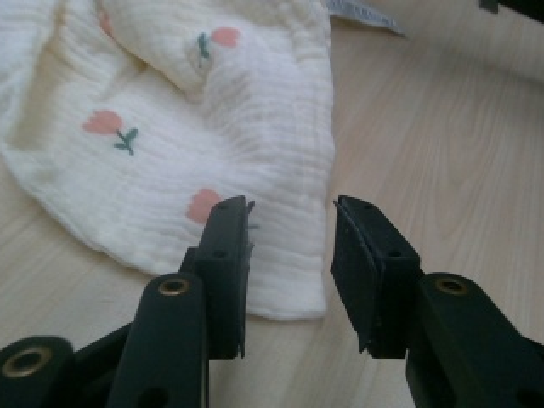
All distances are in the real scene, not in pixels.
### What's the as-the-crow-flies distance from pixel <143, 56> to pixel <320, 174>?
I'd say 0.109 m.

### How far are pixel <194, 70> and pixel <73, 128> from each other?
Estimated: 0.059 m.

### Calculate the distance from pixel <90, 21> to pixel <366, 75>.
Somewhere around 0.176 m.

